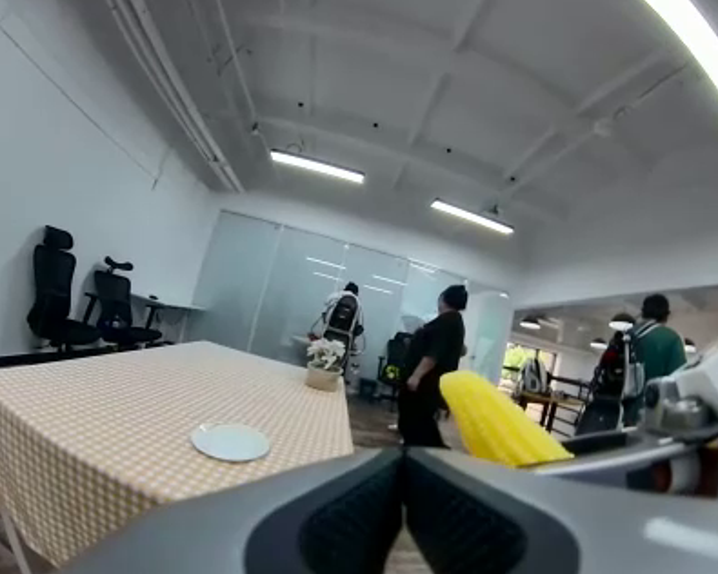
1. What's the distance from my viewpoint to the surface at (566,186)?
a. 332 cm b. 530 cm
a. 332 cm
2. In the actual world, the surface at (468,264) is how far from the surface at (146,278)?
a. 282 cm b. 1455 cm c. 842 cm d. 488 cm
d. 488 cm
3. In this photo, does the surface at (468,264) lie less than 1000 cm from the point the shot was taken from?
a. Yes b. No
a. Yes
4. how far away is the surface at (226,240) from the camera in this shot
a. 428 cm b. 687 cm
a. 428 cm
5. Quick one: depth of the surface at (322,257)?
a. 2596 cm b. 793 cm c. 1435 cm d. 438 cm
d. 438 cm
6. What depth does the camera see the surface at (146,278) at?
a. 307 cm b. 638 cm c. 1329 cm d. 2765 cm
a. 307 cm
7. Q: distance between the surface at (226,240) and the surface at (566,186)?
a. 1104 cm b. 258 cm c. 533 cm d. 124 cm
c. 533 cm
